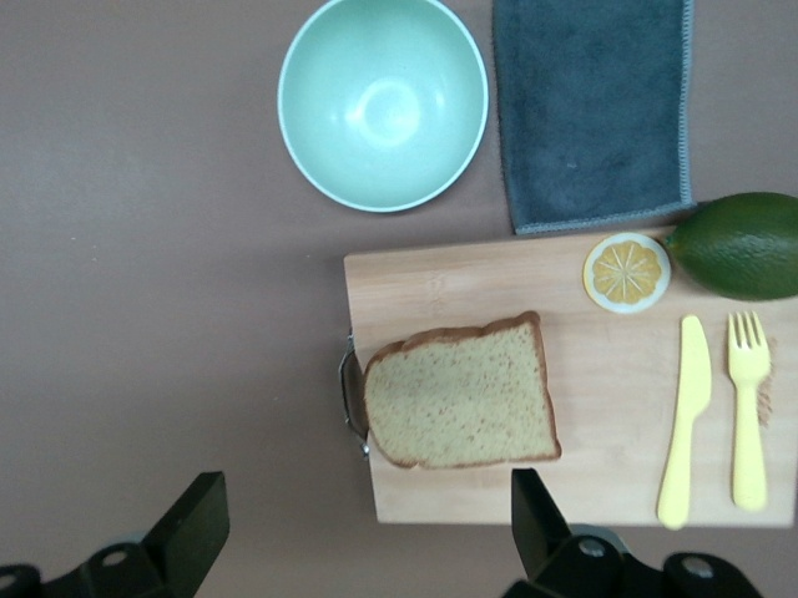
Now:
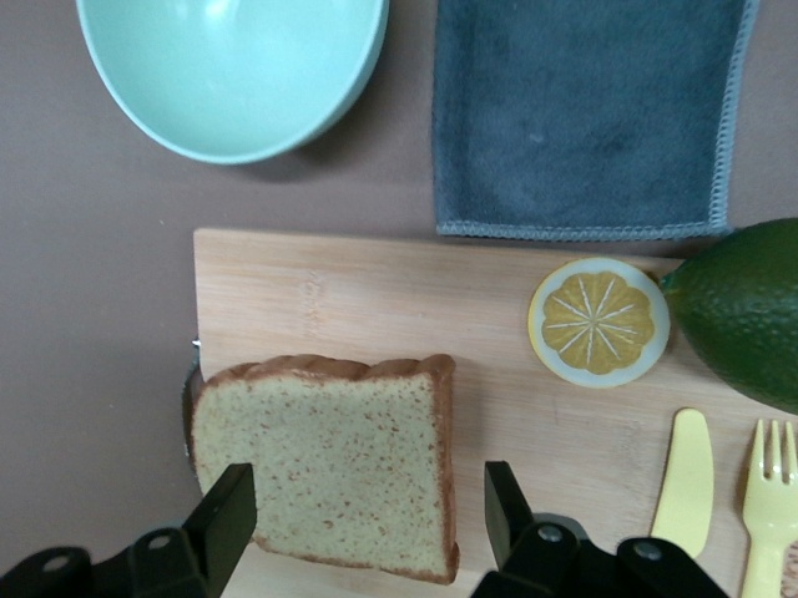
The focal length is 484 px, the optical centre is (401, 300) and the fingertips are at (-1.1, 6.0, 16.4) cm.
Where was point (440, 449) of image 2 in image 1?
[542, 369]
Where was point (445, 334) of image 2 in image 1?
[530, 297]
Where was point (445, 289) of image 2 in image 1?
[527, 268]
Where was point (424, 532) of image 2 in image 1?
[537, 428]
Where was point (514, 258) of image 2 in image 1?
[568, 241]
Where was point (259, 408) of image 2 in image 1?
[414, 368]
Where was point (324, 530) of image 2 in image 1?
[468, 443]
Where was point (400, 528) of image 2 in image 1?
[521, 429]
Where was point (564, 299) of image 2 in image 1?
[604, 262]
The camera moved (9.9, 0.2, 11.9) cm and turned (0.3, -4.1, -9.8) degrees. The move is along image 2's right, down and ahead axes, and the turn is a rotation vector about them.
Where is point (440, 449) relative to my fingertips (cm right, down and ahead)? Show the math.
Match in image 1: (542, 369)
Lens distortion: small
Corrected for the turn = (542, 369) rotated by (-0.3, 4.1, 9.8) degrees = (566, 400)
Shift in x = 566 - 440 = 126 px
Pixels from centre = 566 - 401 = 165 px
Depth = (focal length * move right - pixels from centre * move ahead) / shift = (484 * 9.9 - 165 * 11.9) / 126 = (4791.6 - 1963.5) / 126 = 2828.1 / 126 = 22.4 cm
Right of the camera = (x - centre x) * depth / focal length = (440 - 401) * 22.4 / 484 = 1.8 cm
Down from the camera = (y - centre y) * depth / focal length = (449 - 300) * 22.4 / 484 = 6.9 cm
Offset = (right, down, depth) - fingertips = (1.8, 6.9, 22.4) - (-1.1, 6.0, 16.4) = (2.9, 0.9, 6.0) cm
Between the fingers? no
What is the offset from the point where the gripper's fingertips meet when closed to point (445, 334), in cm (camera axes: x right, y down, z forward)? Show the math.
Match in image 1: (530, 297)
Lens distortion: small
Corrected for the turn = (530, 297) rotated by (-0.3, 4.1, 9.8) degrees = (566, 325)
Shift in x = 566 - 445 = 121 px
Pixels from centre = 566 - 401 = 165 px
Depth = (focal length * move right - pixels from centre * move ahead) / shift = (484 * 9.9 - 165 * 11.9) / 121 = (4791.6 - 1963.5) / 121 = 2828.1 / 121 = 23.4 cm
Right of the camera = (x - centre x) * depth / focal length = (445 - 401) * 23.4 / 484 = 2.1 cm
Down from the camera = (y - centre y) * depth / focal length = (334 - 300) * 23.4 / 484 = 1.6 cm
Offset = (right, down, depth) - fingertips = (2.1, 1.6, 23.4) - (-1.1, 6.0, 16.4) = (3.2, -4.4, 7.0) cm
Between the fingers? no
